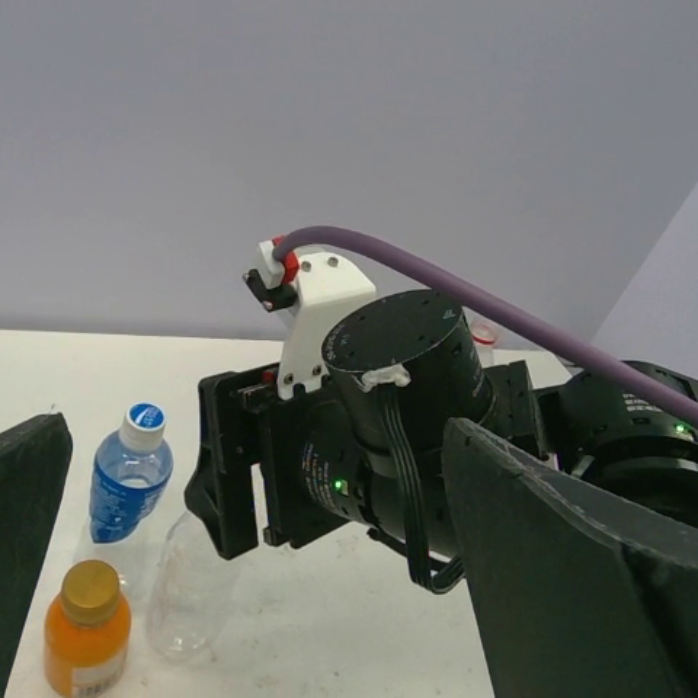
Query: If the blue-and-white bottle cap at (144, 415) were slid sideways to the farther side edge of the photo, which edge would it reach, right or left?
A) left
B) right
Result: B
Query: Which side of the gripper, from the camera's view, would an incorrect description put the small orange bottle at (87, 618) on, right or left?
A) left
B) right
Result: B
